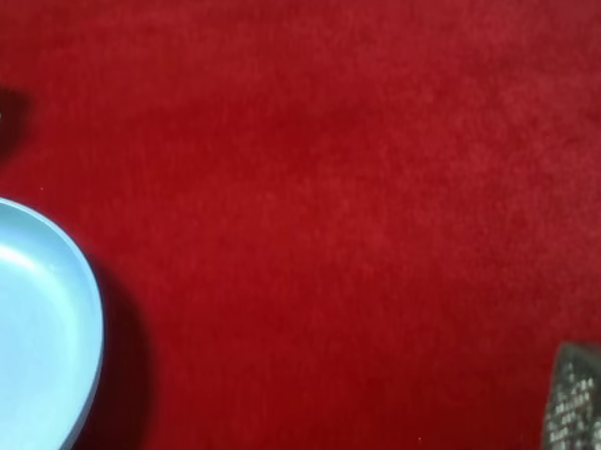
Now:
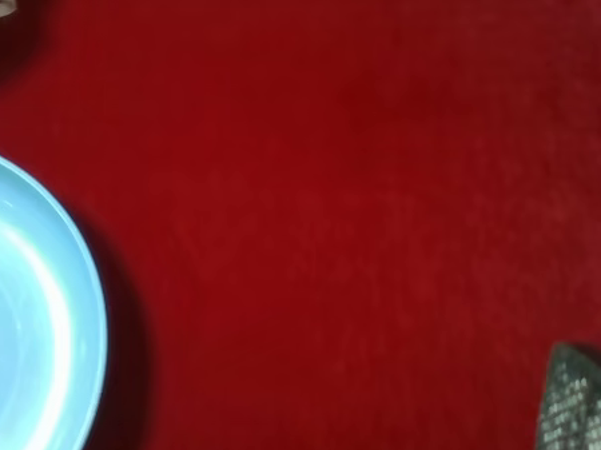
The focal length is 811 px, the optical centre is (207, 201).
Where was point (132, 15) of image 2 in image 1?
[96, 104]
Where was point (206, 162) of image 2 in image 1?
[174, 188]
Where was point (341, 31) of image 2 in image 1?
[267, 83]
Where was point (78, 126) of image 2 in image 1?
[61, 184]
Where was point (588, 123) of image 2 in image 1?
[486, 104]
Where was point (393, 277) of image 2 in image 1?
[353, 239]
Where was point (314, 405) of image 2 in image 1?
[307, 349]
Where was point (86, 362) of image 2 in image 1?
[91, 339]
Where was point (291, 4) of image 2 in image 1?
[223, 74]
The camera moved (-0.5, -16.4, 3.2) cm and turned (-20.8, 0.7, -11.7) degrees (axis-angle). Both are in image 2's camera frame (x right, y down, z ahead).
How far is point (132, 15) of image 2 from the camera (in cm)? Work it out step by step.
Same point in image 1: (96, 104)
Lens distortion: small
With the camera's turn undone = (96, 104) rotated by (20.8, -0.7, 11.7) degrees = (129, -247)
Disparity in y = -247 − 15 = -262 px
Pixels from centre = -247 − 201 = -448 px
Depth = (focal length × move down − pixels from centre × move ahead) ÷ disparity = (811 × (-16.4) − (-448) × 3.2) ÷ (-262) = (-13300.4 − (-1433.6)) ÷ (-262) = -11866.8 ÷ (-262) = 45.3 cm
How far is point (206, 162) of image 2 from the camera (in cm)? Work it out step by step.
Same point in image 1: (174, 188)
Lens distortion: small
With the camera's turn undone = (174, 188) rotated by (20.8, -0.7, 11.7) degrees = (197, -128)
Disparity in y = -128 − 162 = -290 px
Pixels from centre = -128 − 201 = -329 px
Depth = (focal length × move down − pixels from centre × move ahead) ÷ disparity = (811 × (-16.4) − (-329) × 3.2) ÷ (-290) = (-13300.4 − (-1052.8)) ÷ (-290) = -12247.6 ÷ (-290) = 42.2 cm
